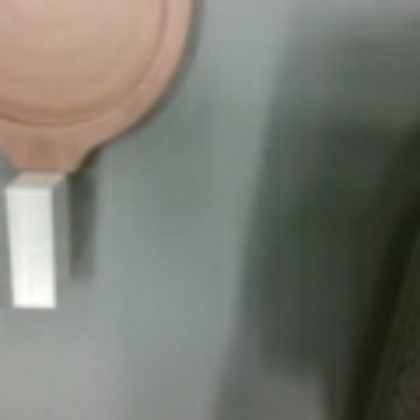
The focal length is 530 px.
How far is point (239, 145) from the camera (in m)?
0.271
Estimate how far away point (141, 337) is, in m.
0.308
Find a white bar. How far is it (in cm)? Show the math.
Location: (36, 204)
Opposite edges: (38, 173), (38, 306)
Span in the image = 306 - 173 = 133 px
True span: about 6.3 cm
Depth = focal length * true span / span in the image = 530 * 6.3 / 133 = 25.1 cm
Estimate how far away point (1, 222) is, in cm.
27.9
